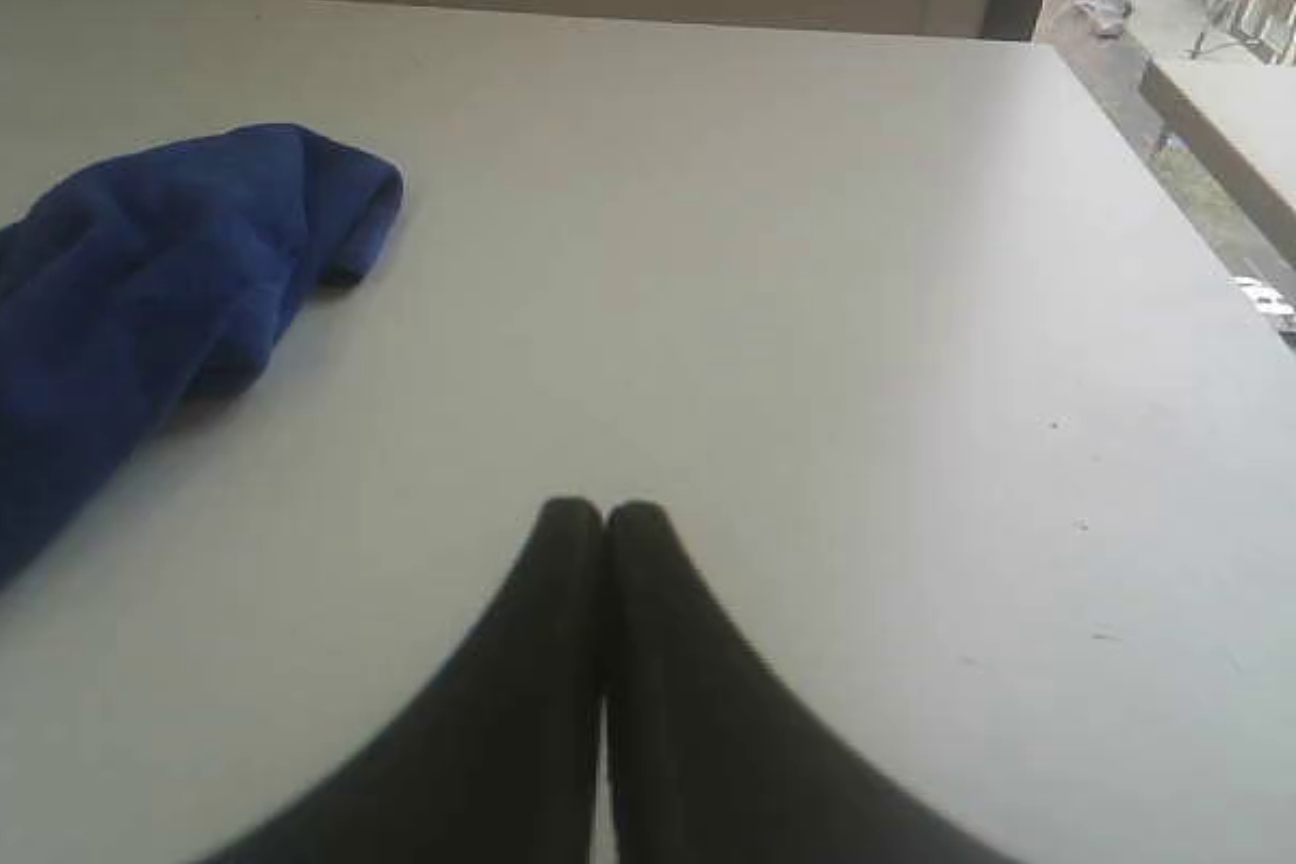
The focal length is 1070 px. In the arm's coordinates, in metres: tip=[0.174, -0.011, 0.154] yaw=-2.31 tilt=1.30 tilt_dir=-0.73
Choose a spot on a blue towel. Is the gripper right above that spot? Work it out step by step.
Blue towel: pixel (105, 323)
Where the gripper would land: below the picture
Error right in the picture ≈ -0.150 m
Error up in the picture ≈ 0.185 m
Picture right, in the arm's axes = (cos(yaw), sin(yaw)) = (cos(-2.31), sin(-2.31)) = (-0.674, -0.739)
Picture up, in the arm's axes = (-sin(yaw), cos(yaw)) = (0.739, -0.674)
Move = error right * picture right + error up * picture up = -0.150 * (-0.674, -0.739) + 0.185 * (0.739, -0.674) = (0.238, -0.014) m
Goal = tip + move = (0.174, -0.011) + (0.238, -0.014) = (0.412, -0.025) m
Length of the move = sqrt(0.238^2 + (-0.014)^2) = 0.238 m
Lined up (within 0.02 m)? 0.238 >= 0.02, so no
